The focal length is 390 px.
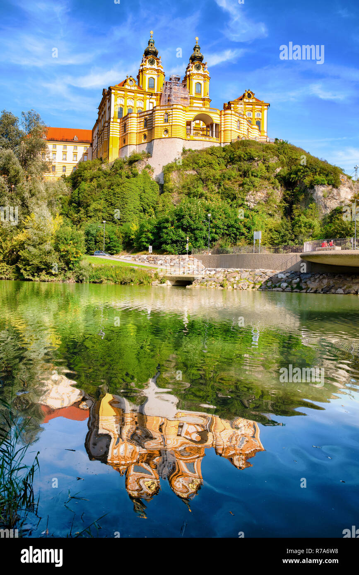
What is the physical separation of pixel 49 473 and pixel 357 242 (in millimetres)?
29598

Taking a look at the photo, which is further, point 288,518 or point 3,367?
point 3,367

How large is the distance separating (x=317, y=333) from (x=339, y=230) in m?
30.9

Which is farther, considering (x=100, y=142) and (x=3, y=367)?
(x=100, y=142)

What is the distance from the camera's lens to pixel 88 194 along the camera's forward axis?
62.0 meters

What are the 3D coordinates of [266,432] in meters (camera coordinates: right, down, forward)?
(0.96, 1.60, 4.30)

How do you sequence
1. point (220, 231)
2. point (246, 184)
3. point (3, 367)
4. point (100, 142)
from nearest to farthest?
point (3, 367), point (220, 231), point (246, 184), point (100, 142)

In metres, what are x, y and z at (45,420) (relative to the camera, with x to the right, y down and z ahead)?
(-1.57, 1.56, 4.57)

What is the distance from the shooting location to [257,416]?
475 cm

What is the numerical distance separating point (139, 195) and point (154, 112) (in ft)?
49.1

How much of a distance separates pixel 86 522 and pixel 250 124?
244 feet

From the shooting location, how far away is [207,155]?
6078 cm

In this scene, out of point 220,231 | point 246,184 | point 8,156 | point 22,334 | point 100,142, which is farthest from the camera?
point 100,142

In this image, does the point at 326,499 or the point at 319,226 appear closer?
the point at 326,499

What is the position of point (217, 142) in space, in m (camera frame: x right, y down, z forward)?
(6.16, -23.68, 63.88)

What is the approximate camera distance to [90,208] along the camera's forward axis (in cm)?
5891

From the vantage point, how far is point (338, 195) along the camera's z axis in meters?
52.2

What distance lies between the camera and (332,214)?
4816 centimetres

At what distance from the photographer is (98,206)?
5894cm

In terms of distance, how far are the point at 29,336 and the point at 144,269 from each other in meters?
28.9

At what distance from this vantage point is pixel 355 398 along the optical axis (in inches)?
215
